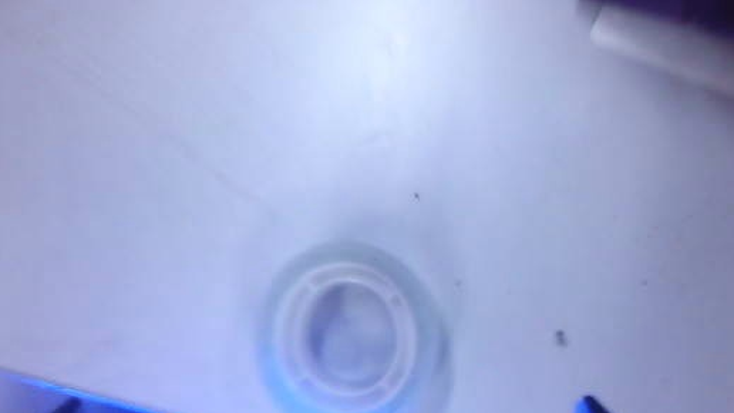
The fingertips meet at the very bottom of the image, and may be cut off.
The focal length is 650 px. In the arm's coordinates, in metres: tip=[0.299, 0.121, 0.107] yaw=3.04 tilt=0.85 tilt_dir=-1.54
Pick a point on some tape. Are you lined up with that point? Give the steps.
Tape: at (346, 342)
Spot straight below the gripper: (405, 381)
Error right in the picture ≈ -0.016 m
Error up in the picture ≈ 0.009 m
Picture right, in the arm's axes = (cos(yaw), sin(yaw)) = (cos(3.04), sin(3.04)) = (-0.995, 0.101)
Picture up, in the arm's axes = (-sin(yaw), cos(yaw)) = (-0.101, -0.995)
Move = error right · picture right + error up · picture up = -0.016 · (-0.995, 0.101) + 0.009 · (-0.101, -0.995) = (0.015, -0.011) m
Target = tip + move = (0.299, 0.121) + (0.015, -0.011) = (0.314, 0.110) m
Length of the move = √(0.015² + (-0.011)²) = 0.019 m
Lined up (within 0.02 m)? 0.019 < 0.02, so yes
